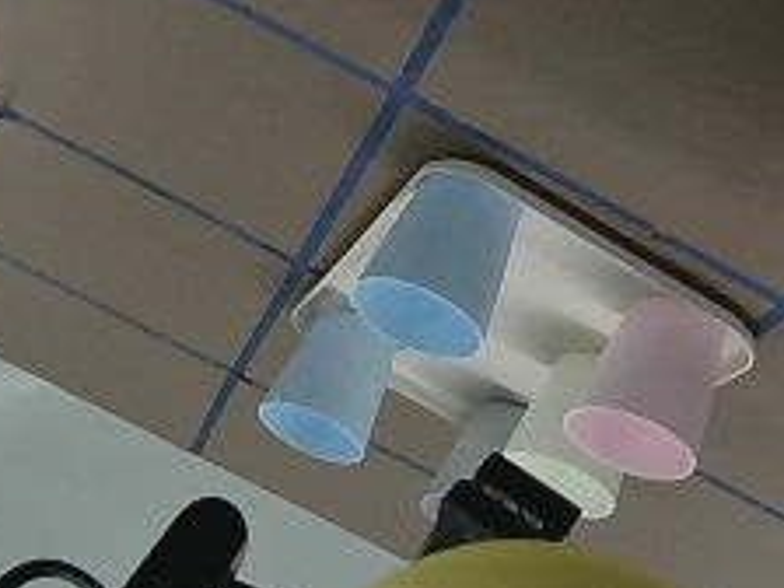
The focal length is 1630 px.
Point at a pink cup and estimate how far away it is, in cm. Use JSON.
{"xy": [642, 418], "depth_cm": 87.2}
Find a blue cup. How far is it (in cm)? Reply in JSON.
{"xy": [432, 285], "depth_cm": 84.3}
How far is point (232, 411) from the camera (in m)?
1.377
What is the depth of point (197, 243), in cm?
110.9
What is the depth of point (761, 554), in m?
1.198
